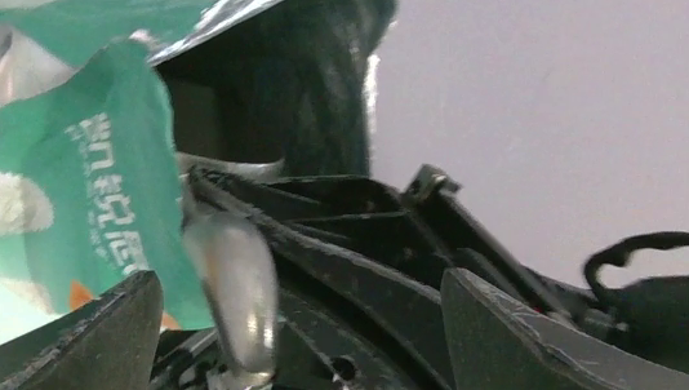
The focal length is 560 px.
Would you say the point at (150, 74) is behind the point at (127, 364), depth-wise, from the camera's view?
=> Yes
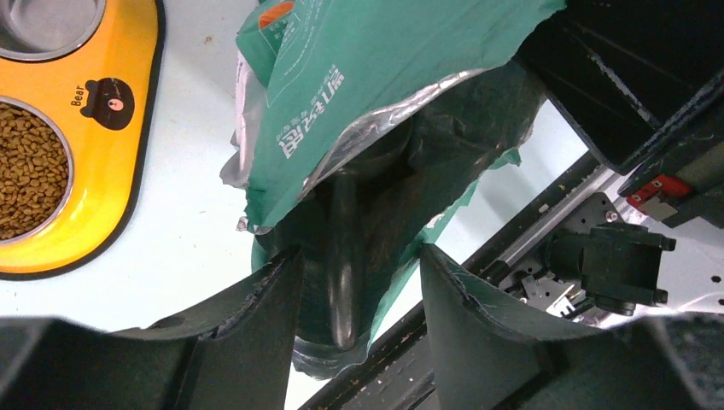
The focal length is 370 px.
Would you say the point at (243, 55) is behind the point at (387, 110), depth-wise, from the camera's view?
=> Yes
